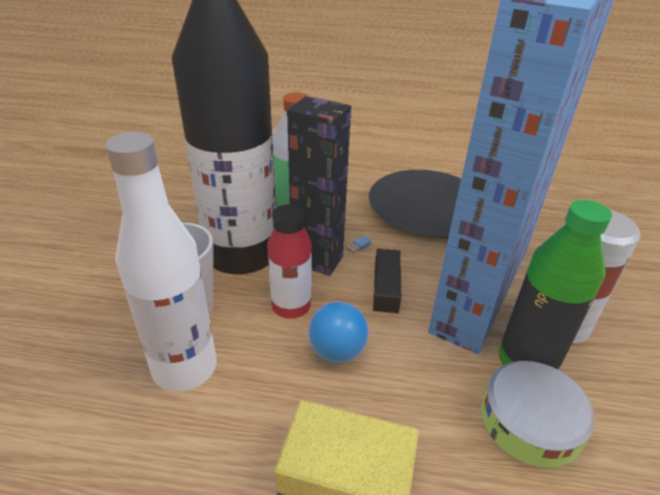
The bottle at pixel (290, 263) is how far from the camera? Round it.
19 inches
Estimate the camera's range to the block at pixel (387, 281). Round it.
21 inches
From the camera's viewpoint, is the sponge at pixel (344, 454) closer in than pixel (483, 402)? (Y/N)
Y
What's the length of the vector from pixel (631, 123) to pixel (592, 483)? Round it.
30 inches
Please report the distance between the lens and the can at pixel (537, 414). Round it.
16 inches
Compare the depth of pixel (631, 123) and pixel (464, 210); which is closer to the camera?
pixel (464, 210)
